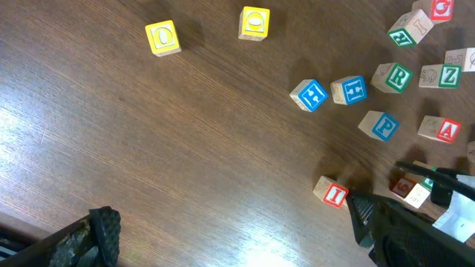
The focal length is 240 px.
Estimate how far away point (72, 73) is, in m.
0.285
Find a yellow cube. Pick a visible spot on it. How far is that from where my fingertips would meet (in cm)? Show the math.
Where the fingertips would meet: pixel (235, 219), depth ≈ 9.5 cm
Yellow cube: pixel (162, 35), depth ≈ 26.2 cm
Ahead = object depth − fingertip depth = 26.2 − 9.5 = 16.7 cm
Right of the fingertips ≈ -8.2 cm
Down from the fingertips ≈ -14.1 cm
Straight-line distance = √(ahead² + right² + down²) = √(16.7² + (-8.2)² + (-14.1)²) = 23.3 cm
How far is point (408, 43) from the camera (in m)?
0.314
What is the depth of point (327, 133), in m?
0.344
